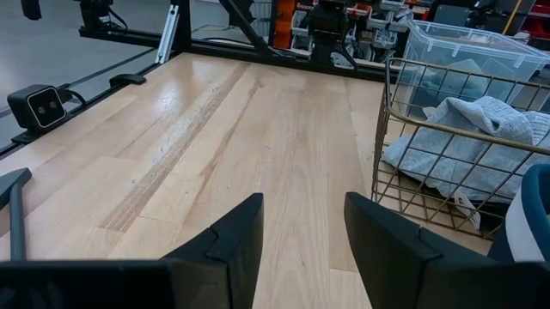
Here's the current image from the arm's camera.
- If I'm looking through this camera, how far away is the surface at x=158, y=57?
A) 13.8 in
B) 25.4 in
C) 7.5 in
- B
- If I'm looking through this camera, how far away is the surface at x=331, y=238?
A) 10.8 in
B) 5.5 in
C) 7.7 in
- A
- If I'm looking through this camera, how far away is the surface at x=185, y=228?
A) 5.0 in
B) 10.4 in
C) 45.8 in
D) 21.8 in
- B
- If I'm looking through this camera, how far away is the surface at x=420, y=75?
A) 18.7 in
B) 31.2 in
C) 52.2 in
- A
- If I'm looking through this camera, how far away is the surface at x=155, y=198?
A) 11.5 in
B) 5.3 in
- A
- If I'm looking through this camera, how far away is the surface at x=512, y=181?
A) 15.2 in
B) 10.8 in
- B
